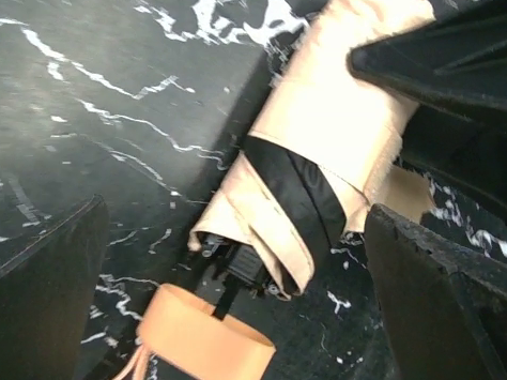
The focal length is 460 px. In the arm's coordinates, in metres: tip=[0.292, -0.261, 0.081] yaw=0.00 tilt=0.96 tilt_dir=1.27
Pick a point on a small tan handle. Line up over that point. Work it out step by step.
Small tan handle: pixel (214, 348)
Where the gripper would land: (176, 196)
Gap right in the image ~ 0.004 m
Gap up in the image ~ -0.055 m
Image right, in the arm's axes = (cos(yaw), sin(yaw)) = (cos(0.00), sin(0.00)) = (1.000, 0.000)
Image up, in the arm's axes = (-sin(yaw), cos(yaw)) = (0.000, 1.000)
Move = gap right * image right + gap up * image up = 0.004 * (1.000, 0.000) + (-0.055) * (0.000, 1.000) = (0.004, -0.055) m
Goal = tip + move = (0.292, -0.261) + (0.004, -0.055) = (0.296, -0.316) m
Length of the move = sqrt(0.004**2 + (-0.055)**2) = 0.055 m
Lined up before the move (within 0.02 m)? 0.055 >= 0.02, so no
